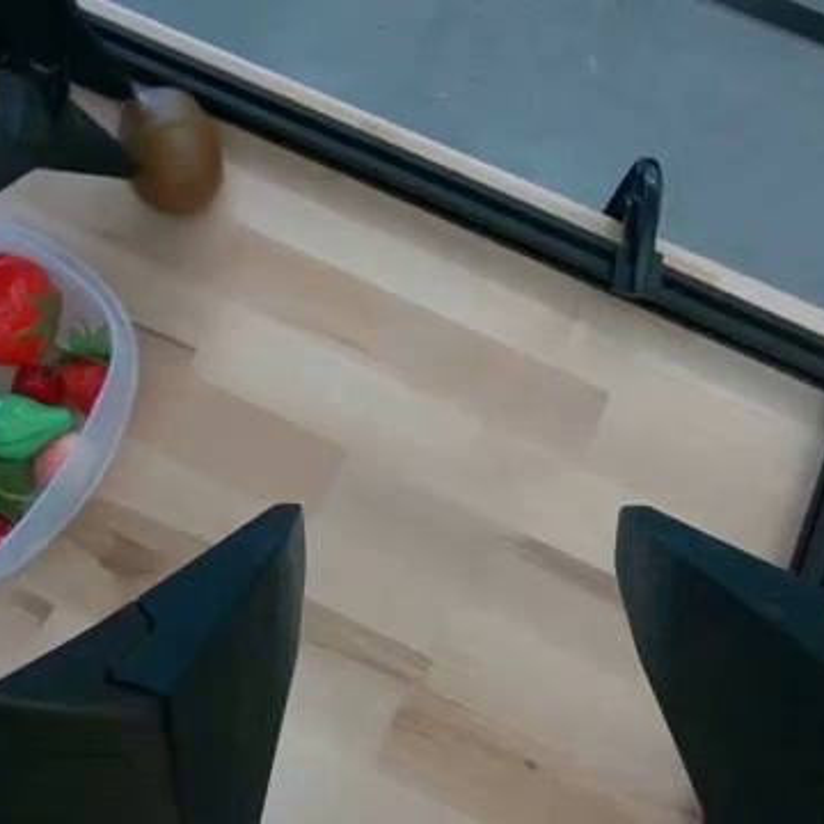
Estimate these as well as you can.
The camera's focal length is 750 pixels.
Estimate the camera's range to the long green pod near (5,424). 13.3 inches
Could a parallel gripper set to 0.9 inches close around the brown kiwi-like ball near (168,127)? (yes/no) No
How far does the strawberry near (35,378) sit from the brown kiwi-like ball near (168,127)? 5.5 inches
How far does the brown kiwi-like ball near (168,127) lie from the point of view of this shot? 14.5 inches
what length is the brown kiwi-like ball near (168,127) 2.4 inches
